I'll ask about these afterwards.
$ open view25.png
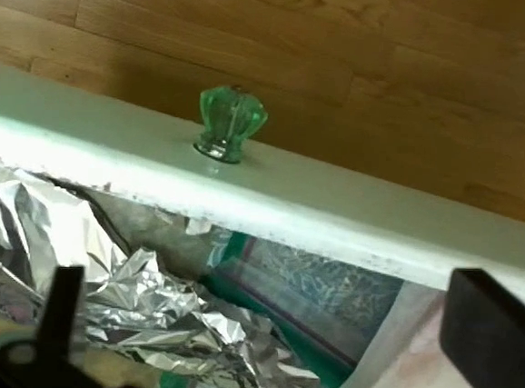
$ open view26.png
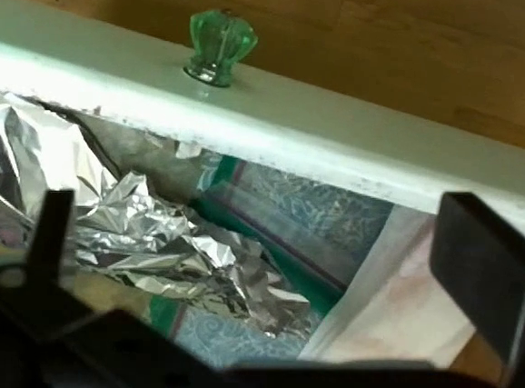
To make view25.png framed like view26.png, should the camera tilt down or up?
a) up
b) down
b
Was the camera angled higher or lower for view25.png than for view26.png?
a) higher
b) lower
a
